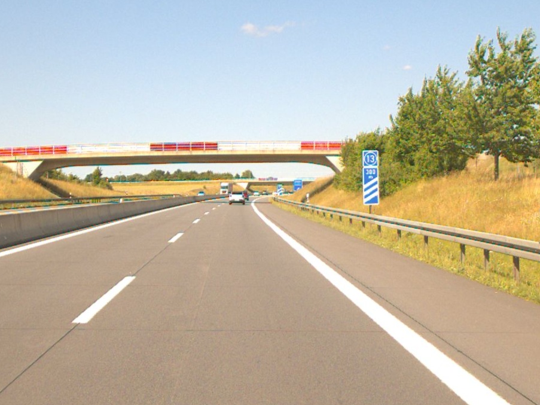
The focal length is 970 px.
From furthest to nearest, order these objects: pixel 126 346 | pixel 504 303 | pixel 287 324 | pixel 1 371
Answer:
pixel 504 303, pixel 287 324, pixel 126 346, pixel 1 371

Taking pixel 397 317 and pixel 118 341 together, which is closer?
pixel 118 341

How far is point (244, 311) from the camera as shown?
40.7ft

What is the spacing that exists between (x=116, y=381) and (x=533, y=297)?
8.41 metres

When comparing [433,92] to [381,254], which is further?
[433,92]

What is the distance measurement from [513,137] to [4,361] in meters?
45.3

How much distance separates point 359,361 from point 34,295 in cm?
653

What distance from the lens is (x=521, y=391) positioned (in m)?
7.17

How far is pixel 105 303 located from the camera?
13.2 meters

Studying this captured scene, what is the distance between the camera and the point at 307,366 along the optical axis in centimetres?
854

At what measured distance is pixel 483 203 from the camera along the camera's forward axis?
1538 inches

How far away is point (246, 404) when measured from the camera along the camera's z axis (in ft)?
22.9

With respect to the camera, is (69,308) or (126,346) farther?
(69,308)

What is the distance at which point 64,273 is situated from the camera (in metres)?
17.6

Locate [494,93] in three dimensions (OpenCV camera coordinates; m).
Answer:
(11.46, -5.32, 49.40)

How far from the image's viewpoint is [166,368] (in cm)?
827

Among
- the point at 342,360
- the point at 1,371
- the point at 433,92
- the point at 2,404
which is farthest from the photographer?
the point at 433,92

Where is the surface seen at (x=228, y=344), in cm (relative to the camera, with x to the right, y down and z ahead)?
(-42, 135, 968)

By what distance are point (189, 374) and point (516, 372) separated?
278cm

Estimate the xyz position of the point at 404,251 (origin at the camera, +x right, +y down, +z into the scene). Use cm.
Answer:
(344, 119, 2481)

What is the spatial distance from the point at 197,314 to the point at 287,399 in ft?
16.5

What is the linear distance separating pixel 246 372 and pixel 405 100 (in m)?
61.6

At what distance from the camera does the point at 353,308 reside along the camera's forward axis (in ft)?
41.7
